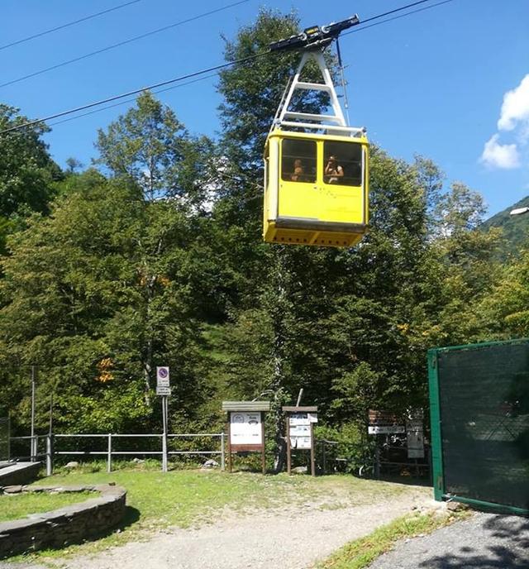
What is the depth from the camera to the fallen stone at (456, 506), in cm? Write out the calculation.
Edges: (446, 503), (466, 509)
Actual span across the view ≈ 28.3 cm
Span in the image = √((466 - 446)² + (509 - 503)²) = 21 px
Focal length ≈ 580 px
Depth = focal length × actual span / span in the image = 580 × 28.3 / 21 = 781.6 cm
